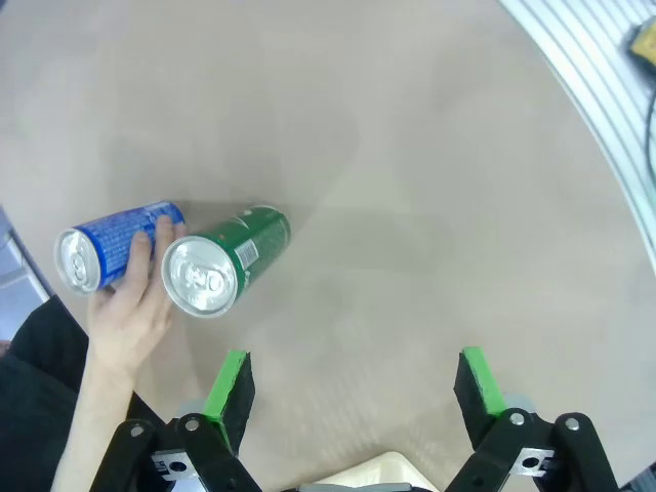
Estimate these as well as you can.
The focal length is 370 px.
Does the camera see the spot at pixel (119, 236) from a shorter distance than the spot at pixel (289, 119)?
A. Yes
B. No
A
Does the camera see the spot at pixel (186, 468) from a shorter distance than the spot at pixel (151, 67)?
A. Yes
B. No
A
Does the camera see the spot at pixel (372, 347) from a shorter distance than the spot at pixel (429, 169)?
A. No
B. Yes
A
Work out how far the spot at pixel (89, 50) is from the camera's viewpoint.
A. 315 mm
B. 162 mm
A
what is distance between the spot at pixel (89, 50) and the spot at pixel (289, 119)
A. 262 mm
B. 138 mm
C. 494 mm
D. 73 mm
A
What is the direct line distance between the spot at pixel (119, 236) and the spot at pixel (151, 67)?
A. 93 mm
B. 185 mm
B
